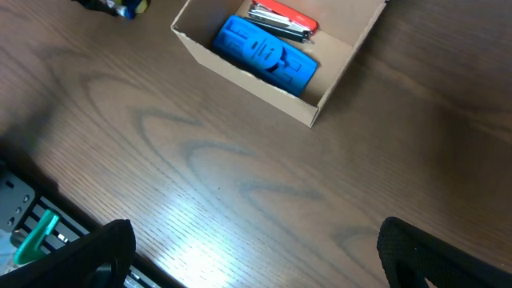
Fingertips to the black rail at (24, 228), what's the distance?
(a) 740 mm
(b) 253 mm
(c) 1265 mm
(d) 433 mm
Answer: (d)
